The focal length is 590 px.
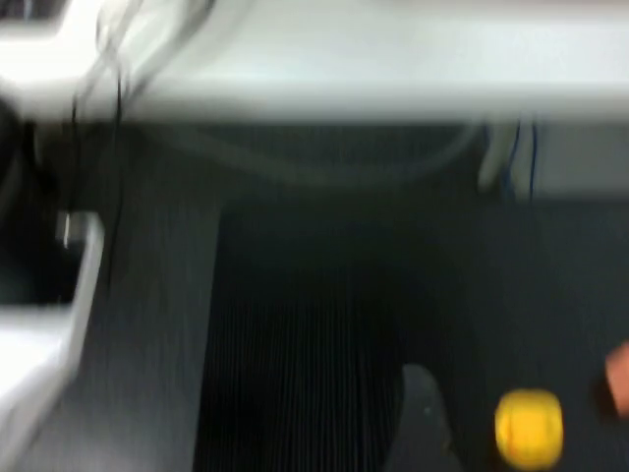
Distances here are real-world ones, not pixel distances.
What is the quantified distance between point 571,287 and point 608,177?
155mm

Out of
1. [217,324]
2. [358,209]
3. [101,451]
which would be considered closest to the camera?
[101,451]

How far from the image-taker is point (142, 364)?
0.512 metres

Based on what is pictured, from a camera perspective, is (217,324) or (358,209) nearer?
(217,324)

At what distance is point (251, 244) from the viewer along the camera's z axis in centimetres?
58.4

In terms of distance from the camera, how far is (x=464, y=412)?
19.16 inches

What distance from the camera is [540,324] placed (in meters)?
0.536

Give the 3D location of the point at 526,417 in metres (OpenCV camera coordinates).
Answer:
(0.170, 0.135, 0.464)

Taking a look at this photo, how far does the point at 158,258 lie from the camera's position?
1.888 feet

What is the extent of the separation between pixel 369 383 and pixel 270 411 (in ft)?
0.279

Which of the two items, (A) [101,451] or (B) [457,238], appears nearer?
(A) [101,451]

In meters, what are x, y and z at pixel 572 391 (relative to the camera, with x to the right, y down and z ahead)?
(0.221, 0.124, 0.499)

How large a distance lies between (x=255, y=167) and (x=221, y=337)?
8.08 inches

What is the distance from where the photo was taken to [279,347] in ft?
1.703

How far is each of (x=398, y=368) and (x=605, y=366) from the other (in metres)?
0.178

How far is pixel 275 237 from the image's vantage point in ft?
1.932

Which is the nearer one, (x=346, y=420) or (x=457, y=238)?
(x=346, y=420)

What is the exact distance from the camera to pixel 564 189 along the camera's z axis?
62.7 cm

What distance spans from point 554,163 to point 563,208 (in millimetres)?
63

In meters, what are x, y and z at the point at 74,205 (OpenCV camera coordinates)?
(-0.239, -0.039, 0.613)

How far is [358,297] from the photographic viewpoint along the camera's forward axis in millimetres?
549

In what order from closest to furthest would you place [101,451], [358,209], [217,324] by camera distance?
[101,451] < [217,324] < [358,209]

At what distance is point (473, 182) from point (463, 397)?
242mm
